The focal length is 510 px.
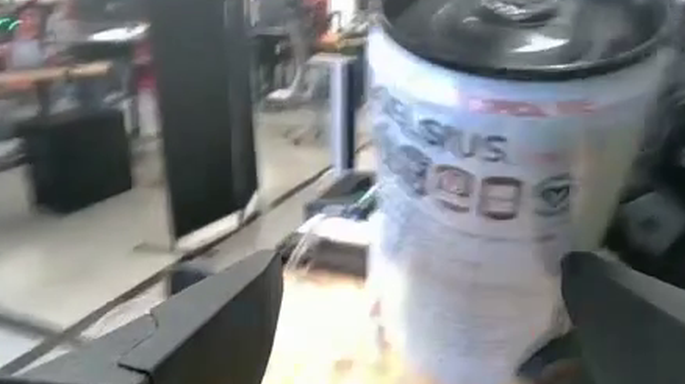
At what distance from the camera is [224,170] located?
3.021 m

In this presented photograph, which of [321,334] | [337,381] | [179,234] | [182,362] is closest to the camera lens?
[182,362]

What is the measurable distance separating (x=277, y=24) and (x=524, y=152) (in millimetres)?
5064

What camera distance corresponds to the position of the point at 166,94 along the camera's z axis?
2688 mm

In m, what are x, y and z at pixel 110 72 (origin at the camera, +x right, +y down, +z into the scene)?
(-1.777, -0.923, 4.032)

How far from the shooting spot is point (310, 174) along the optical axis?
3.917 m

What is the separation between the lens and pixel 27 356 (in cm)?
202.6

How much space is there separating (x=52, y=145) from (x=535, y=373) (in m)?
3.665

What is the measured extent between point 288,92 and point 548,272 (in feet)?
16.821

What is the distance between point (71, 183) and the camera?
342.5cm

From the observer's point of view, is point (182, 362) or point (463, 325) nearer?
point (182, 362)

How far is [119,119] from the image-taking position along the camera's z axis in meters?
3.733

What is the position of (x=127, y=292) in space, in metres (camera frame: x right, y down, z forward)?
(-1.005, 0.473, 2.470)

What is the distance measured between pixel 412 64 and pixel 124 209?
370.3cm

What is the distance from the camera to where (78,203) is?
11.485ft

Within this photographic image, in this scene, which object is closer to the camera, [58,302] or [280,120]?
[58,302]

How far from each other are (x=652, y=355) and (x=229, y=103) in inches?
115.03

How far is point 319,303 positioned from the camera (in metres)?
0.670

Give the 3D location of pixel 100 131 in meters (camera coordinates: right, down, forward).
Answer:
(-1.643, -0.414, 3.595)

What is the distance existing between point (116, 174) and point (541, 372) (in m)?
3.978

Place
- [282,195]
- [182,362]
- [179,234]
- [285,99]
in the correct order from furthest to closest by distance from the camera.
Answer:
[285,99] → [282,195] → [179,234] → [182,362]

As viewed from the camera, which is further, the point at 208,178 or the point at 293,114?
the point at 293,114

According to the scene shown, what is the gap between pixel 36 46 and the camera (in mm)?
3495
